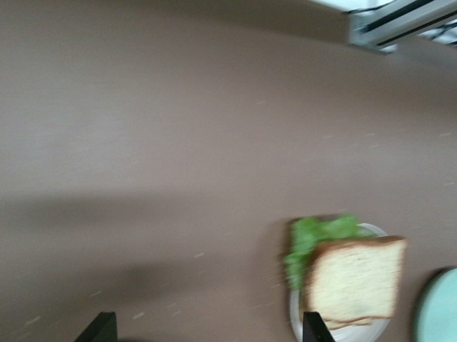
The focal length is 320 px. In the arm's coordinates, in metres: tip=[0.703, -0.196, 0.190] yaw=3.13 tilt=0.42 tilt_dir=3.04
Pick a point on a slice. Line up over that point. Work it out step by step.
Slice: at (353, 274)
Spot straight below the gripper: (147, 236)
Error right in the image ≈ 0.252 m
Error up in the image ≈ -0.069 m
Image right, in the arm's axes = (cos(yaw), sin(yaw)) = (cos(3.13), sin(3.13)) = (-1.000, 0.012)
Image up, in the arm's axes = (-sin(yaw), cos(yaw)) = (-0.012, -1.000)
Move = error right × image right + error up × image up = 0.252 × (-1.000, 0.012) + (-0.069) × (-0.012, -1.000) = (-0.251, 0.072) m
New position = tip + move = (0.703, -0.196) + (-0.251, 0.072) = (0.452, -0.124) m
Distance to move = √((-0.251)² + 0.072²) = 0.261 m
Lined up before the move (within 0.02 m)? 0.261 ≥ 0.02, so no
